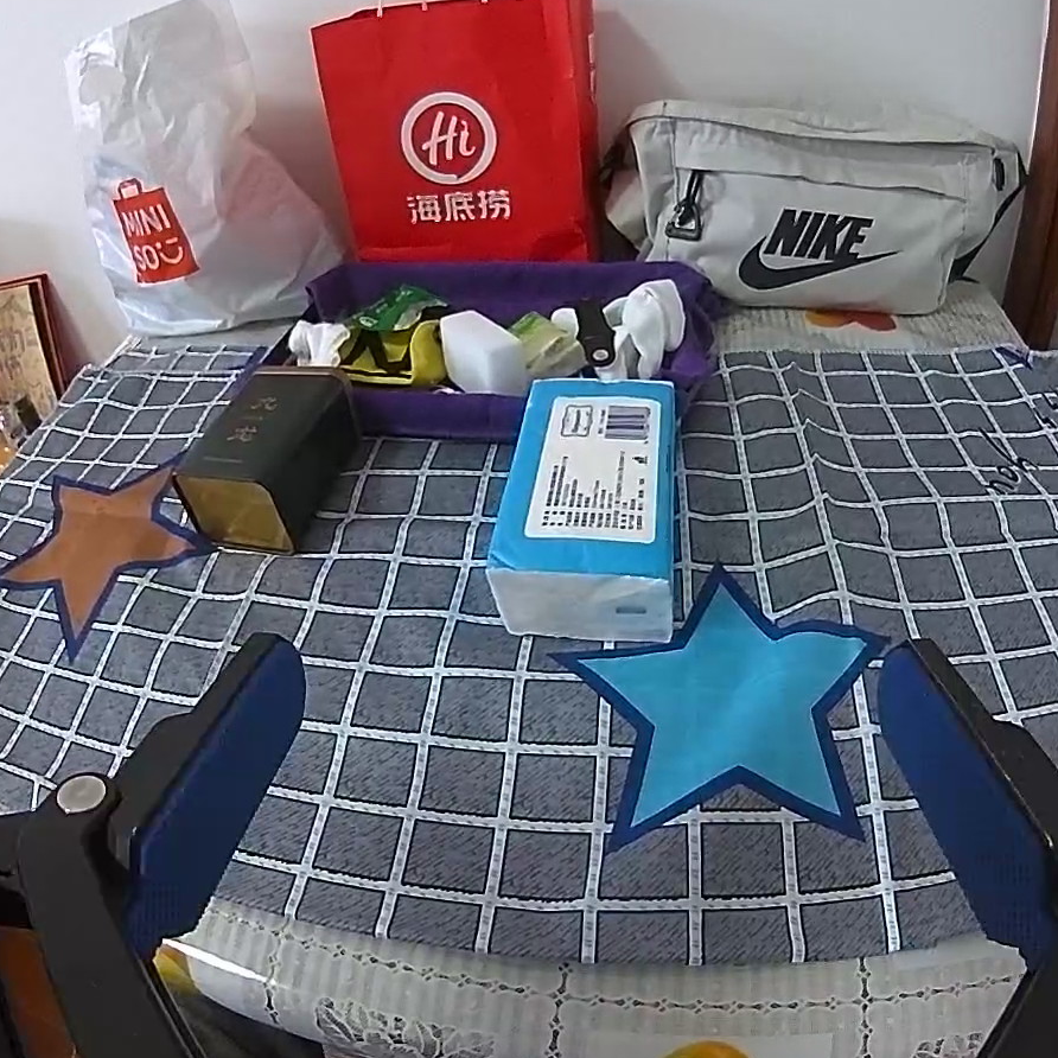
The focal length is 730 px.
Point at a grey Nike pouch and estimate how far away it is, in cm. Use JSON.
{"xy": [785, 206], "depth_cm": 58.3}
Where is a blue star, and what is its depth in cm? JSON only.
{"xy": [726, 705], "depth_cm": 33.3}
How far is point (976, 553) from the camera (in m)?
0.40
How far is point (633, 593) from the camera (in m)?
0.34
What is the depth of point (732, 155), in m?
0.58
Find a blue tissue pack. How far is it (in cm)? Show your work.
Location: (580, 560)
Edges: (500, 507), (675, 513)
Span in the image = √((675 - 500)² + (513 - 507)²) = 175 px
Actual span ≈ 9.0 cm
Depth = focal length · actual span / span in the image = 730 · 9.0 / 175 = 37.5 cm
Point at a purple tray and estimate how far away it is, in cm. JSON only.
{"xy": [502, 292], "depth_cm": 65.1}
